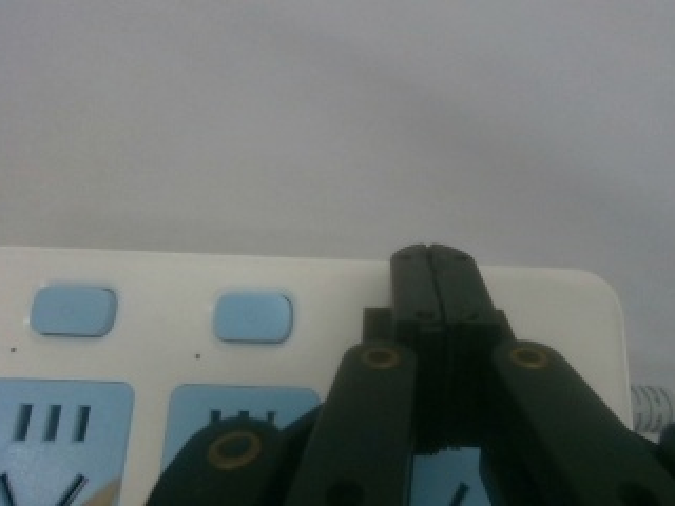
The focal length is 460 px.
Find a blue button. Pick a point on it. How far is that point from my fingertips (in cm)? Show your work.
Where the fingertips would meet: pixel (421, 279), depth: about 11.2 cm
Blue button: pixel (74, 308), depth: about 10.6 cm
Forward = object depth - fingertip depth = 10.6 - 11.2 = -0.6 cm
Right of the fingertips: about -8.1 cm
Down from the fingertips: about 0.7 cm
Total distance = sqrt(forward^2 + right^2 + down^2) = sqrt((-0.6)^2 + (-8.1)^2 + 0.7^2) = 8.2 cm
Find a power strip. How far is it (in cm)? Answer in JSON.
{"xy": [182, 374], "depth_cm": 10.5}
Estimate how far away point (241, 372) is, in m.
0.106
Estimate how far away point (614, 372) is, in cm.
11.4
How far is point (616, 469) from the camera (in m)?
0.049
